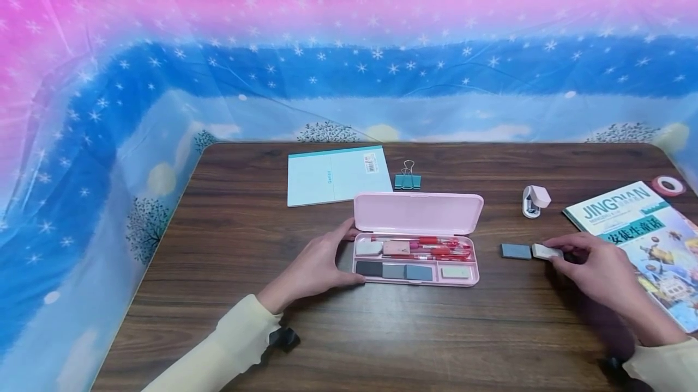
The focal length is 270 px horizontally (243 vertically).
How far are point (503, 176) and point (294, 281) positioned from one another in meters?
0.465

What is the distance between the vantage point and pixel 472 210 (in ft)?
1.441

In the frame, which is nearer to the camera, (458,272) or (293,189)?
(458,272)

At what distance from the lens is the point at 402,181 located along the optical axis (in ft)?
1.801

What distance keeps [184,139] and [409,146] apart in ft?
1.685

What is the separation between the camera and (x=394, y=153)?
23.76 inches

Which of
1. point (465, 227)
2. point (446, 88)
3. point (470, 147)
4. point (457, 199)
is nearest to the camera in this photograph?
point (457, 199)

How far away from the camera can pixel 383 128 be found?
59.8 centimetres

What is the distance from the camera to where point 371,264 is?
0.459 metres

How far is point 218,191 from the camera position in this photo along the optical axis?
559mm

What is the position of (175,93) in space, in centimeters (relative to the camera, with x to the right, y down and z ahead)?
(-37.7, -24.5, 57.7)

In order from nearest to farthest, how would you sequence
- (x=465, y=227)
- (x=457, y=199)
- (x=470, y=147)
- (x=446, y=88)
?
(x=457, y=199), (x=465, y=227), (x=446, y=88), (x=470, y=147)

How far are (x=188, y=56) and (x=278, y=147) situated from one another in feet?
0.785

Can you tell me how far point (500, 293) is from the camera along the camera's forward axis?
17.14 inches

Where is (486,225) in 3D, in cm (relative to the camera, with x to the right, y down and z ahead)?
(24.6, 5.8, 50.6)

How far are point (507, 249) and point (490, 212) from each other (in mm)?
87

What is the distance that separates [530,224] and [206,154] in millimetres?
698

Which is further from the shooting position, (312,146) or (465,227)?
(312,146)

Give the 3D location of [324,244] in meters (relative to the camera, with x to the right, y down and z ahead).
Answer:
(-0.043, 0.075, 0.399)

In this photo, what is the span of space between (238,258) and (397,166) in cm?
36.6

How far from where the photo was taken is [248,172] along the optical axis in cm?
58.1

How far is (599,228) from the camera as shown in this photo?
18.73 inches
